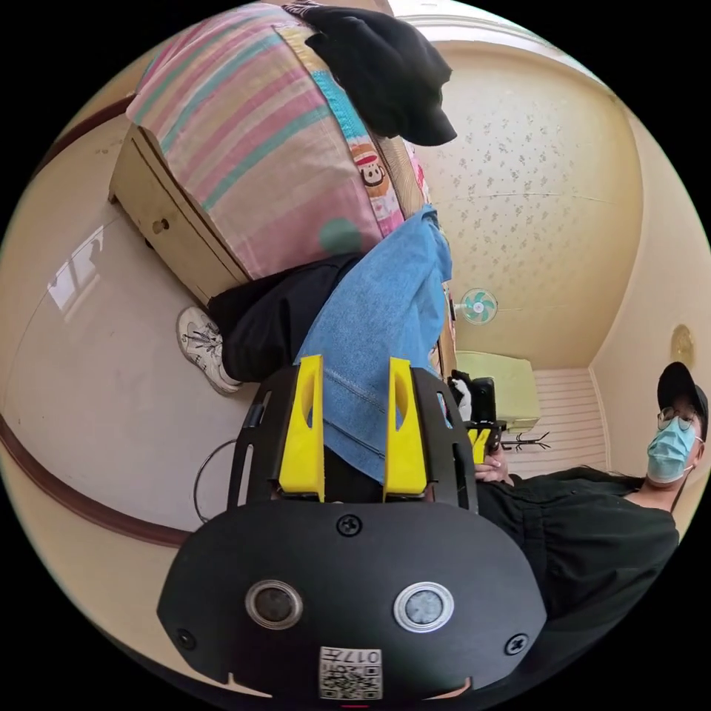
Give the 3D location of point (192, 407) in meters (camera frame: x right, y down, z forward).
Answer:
(-0.518, 0.135, 0.524)

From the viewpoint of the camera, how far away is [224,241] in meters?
0.306

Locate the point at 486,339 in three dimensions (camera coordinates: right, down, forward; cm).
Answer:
(173.9, -33.5, 255.1)

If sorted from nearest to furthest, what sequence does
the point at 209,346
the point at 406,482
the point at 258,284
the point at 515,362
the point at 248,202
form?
1. the point at 406,482
2. the point at 248,202
3. the point at 258,284
4. the point at 209,346
5. the point at 515,362

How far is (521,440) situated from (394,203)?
3.329 metres

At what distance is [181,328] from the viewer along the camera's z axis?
47.1 cm

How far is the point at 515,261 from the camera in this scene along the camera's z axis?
5.161 ft

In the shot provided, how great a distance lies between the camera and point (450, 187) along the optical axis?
1253 mm

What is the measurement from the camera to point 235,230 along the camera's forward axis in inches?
11.22

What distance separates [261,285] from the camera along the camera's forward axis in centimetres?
36.8

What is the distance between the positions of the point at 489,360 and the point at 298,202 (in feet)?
10.337

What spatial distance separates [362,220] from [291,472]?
29.3 cm

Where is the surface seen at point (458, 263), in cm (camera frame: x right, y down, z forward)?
(99.3, -99.9, 180.9)

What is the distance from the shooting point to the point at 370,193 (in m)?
0.216

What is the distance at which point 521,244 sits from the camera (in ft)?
4.677

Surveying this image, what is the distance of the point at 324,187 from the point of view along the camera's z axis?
21.1cm

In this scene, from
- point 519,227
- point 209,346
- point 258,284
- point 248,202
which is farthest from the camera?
point 519,227

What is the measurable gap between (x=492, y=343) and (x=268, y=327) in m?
3.046

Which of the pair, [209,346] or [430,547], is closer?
[430,547]

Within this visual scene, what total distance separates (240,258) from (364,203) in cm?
26.1

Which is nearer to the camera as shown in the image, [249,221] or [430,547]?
[430,547]

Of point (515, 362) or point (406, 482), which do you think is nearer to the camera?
point (406, 482)

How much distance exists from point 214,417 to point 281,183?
0.686 metres
